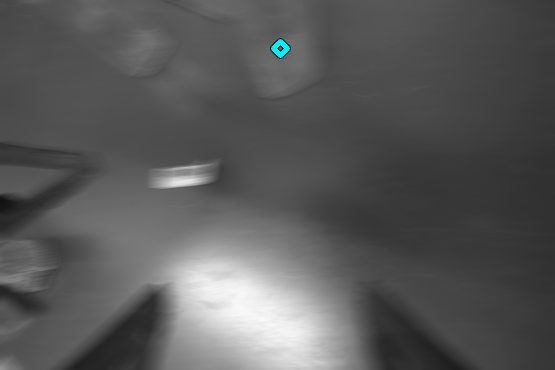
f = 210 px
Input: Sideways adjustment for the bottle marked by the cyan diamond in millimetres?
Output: right 16
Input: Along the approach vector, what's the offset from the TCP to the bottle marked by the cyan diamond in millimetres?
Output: 127
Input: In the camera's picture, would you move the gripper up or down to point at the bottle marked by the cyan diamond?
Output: up
